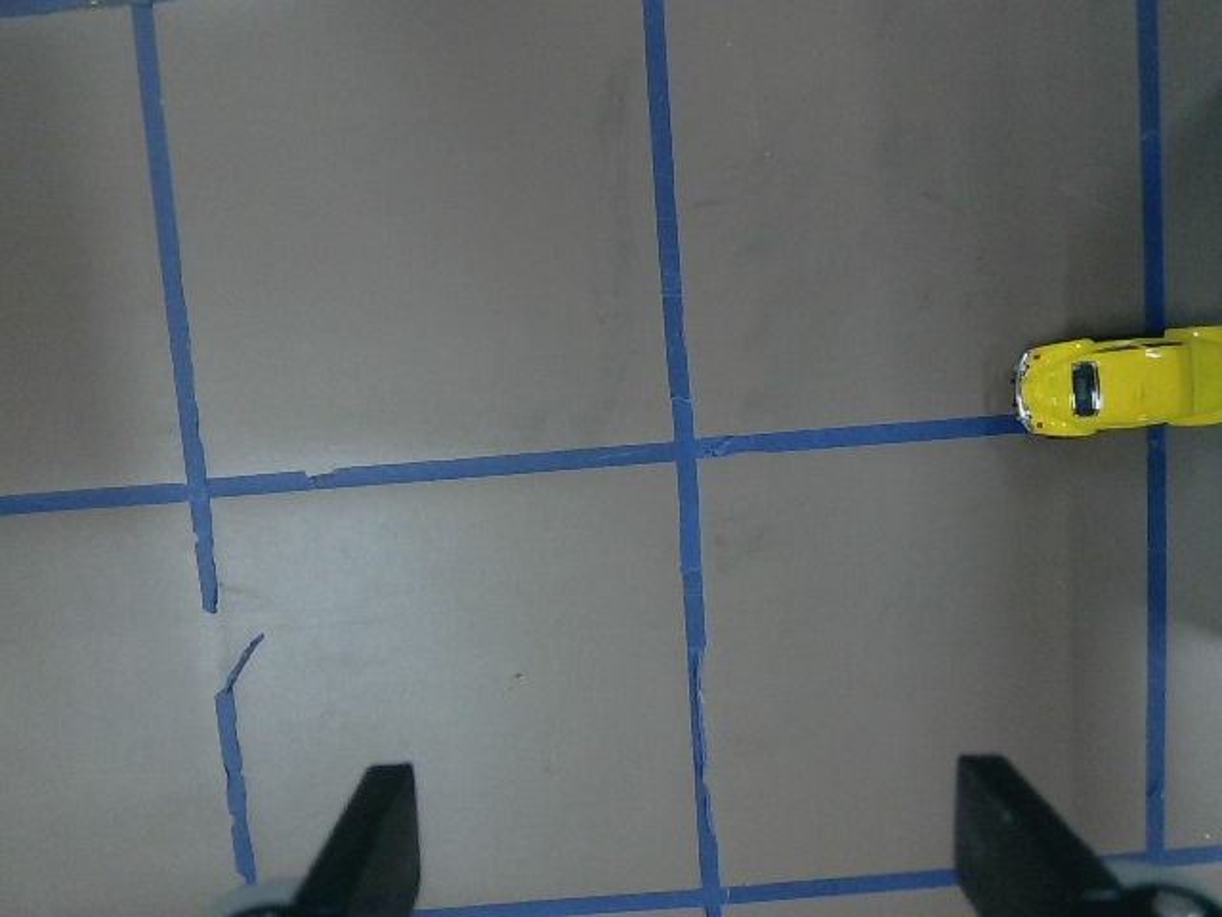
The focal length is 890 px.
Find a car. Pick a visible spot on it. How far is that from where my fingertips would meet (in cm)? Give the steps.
Where the fingertips would meet: at (680, 778), depth ≈ 16.0 cm
Car: at (1083, 386), depth ≈ 41.9 cm
Forward = object depth - fingertip depth = 41.9 - 16.0 = 25.9 cm
Right of the fingertips ≈ 21.0 cm
Down from the fingertips ≈ -9.2 cm
Distance = √(forward² + right² + down²) = √(25.9² + 21.0² + (-9.2)²) = 34.6 cm
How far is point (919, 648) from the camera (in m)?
0.460
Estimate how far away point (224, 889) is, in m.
0.475
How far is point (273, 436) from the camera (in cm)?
44.6
